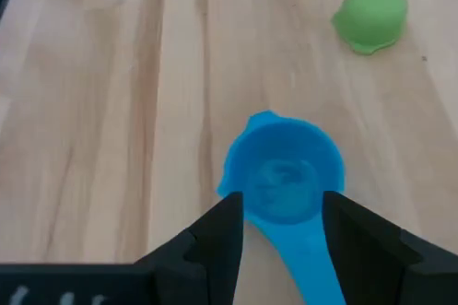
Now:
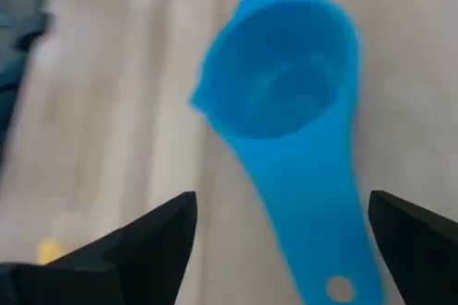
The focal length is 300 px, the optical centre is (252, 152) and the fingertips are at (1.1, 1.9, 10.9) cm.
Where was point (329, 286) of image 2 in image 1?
out of view
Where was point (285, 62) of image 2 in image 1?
[279, 158]
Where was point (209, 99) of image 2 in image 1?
[232, 185]
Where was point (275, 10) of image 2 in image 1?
[280, 128]
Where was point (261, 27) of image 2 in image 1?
[267, 136]
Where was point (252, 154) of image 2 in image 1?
[278, 234]
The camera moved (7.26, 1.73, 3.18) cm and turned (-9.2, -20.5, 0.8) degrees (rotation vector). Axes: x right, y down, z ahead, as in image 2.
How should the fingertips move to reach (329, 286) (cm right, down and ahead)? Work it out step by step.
In image 1: out of view, so can't triangulate
Estimated depth ≈ 10.7 cm
Right of the camera = (x - centre x) · depth / focal length = (329 - 252) · 10.7 / 300 = 2.7 cm
Down from the camera = (y - centre y) · depth / focal length = (286 - 152) · 10.7 / 300 = 4.8 cm
Offset = (right, down, depth) - fingertips = (2.7, 4.8, 10.7) - (1.1, 1.9, 10.9) = (1.6, 2.9, -0.2) cm
Between the fingers? no
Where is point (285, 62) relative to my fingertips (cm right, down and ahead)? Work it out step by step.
In image 1: (279, 158)
Lens distortion: small
Without the rotation = (279, 158) rotated by (9.2, 20.5, -0.8) degrees = (397, 106)
Parallax in x = 397 - 285 = 112 px
Pixels from centre = 397 - 252 = 145 px
Depth = (focal length · move right - pixels from centre · move ahead) / parallax = (300 · 7.26 - 145 · 3.18) / 112 = (2178 - 461.1) / 112 = 1716.9 / 112 = 15.3 cm
Right of the camera = (x - centre x) · depth / focal length = (285 - 252) · 15.3 / 300 = 1.7 cm
Down from the camera = (y - centre y) · depth / focal length = (62 - 152) · 15.3 / 300 = -4.6 cm
Offset = (right, down, depth) - fingertips = (1.7, -4.6, 15.3) - (1.1, 1.9, 10.9) = (0.6, -6.5, 4.4) cm
Between the fingers? no
